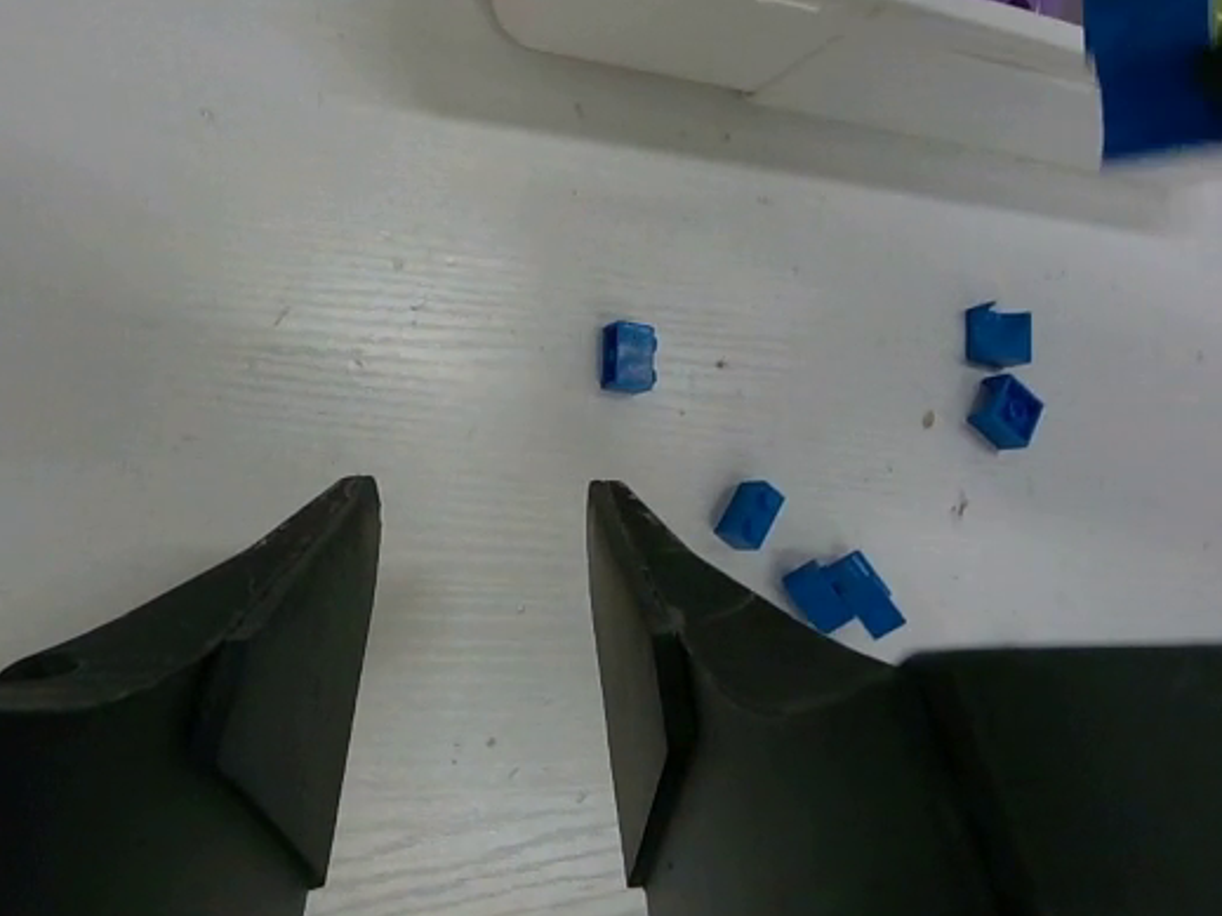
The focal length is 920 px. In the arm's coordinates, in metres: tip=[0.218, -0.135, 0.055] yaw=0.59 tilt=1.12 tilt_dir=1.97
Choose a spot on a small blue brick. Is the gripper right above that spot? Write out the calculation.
Small blue brick: at (752, 512)
Going straight down, the gripper lands at: (409, 517)
Offset right in the image: about 0.084 m
Offset up in the image: about 0.003 m
Image right, in the arm's axes = (cos(yaw), sin(yaw)) = (cos(0.59), sin(0.59)) = (0.831, 0.556)
Image up, in the arm's axes = (-sin(yaw), cos(yaw)) = (-0.556, 0.831)
Move = offset right * image right + offset up * image up = 0.084 * (0.831, 0.556) + 0.003 * (-0.556, 0.831) = (0.068, 0.049) m
New position = tip + move = (0.218, -0.135) + (0.068, 0.049) = (0.286, -0.086) m
Distance to move = sqrt(0.068^2 + 0.049^2) = 0.084 m
Lined up (within 0.02 m)? 0.084 >= 0.02, so no
